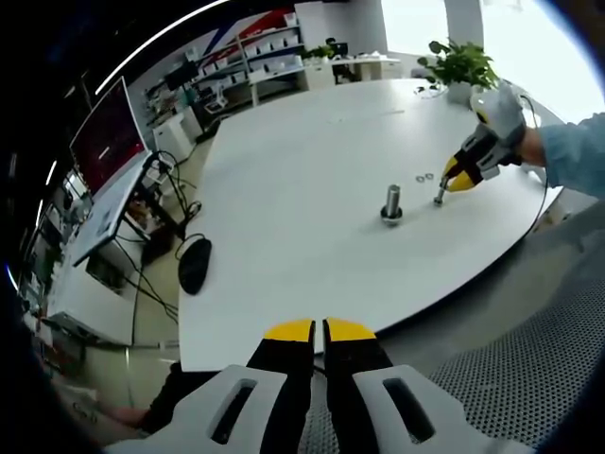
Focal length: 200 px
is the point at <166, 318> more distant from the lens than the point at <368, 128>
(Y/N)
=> Y
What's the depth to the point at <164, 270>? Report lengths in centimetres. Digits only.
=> 138.2
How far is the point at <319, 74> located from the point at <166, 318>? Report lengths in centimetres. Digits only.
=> 325.4
